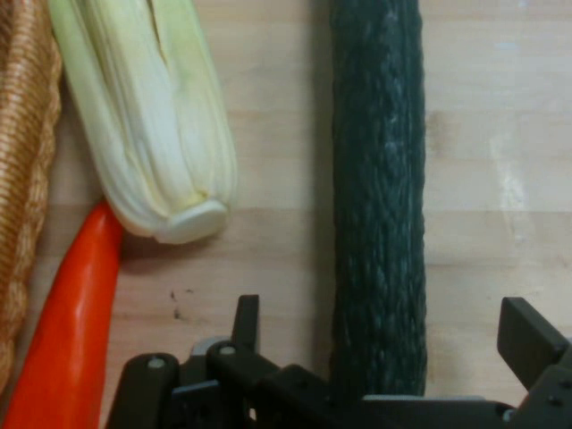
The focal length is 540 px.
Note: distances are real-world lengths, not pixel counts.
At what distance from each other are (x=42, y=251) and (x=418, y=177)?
0.530 ft

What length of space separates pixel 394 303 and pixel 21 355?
0.150 m

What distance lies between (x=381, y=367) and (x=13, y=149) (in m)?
0.141

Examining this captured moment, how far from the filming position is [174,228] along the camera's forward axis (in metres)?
0.206

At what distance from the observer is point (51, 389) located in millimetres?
192

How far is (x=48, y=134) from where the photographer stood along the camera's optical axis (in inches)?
8.15

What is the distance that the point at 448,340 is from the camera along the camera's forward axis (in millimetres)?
220

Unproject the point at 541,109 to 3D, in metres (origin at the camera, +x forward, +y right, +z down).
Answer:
(0.244, 0.114, -0.047)

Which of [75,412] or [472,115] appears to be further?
[472,115]

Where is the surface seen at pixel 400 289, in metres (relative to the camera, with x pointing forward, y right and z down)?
(0.192, 0.041, 0.027)

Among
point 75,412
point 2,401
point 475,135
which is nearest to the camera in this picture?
point 75,412

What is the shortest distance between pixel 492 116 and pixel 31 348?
213 millimetres

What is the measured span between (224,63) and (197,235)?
8.9 centimetres

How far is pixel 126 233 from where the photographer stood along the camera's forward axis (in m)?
0.236

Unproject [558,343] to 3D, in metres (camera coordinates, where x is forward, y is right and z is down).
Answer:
(0.136, 0.068, 0.032)

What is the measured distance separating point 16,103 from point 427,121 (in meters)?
0.166

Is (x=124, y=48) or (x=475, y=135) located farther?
(x=475, y=135)

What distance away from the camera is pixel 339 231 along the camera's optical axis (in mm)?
207

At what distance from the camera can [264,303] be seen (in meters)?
0.227

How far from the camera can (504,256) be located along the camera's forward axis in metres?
0.228

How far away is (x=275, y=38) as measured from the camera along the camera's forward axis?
0.849 ft

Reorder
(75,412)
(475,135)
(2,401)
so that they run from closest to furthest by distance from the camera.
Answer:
(75,412) → (2,401) → (475,135)

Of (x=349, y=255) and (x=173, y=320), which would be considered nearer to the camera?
(x=349, y=255)
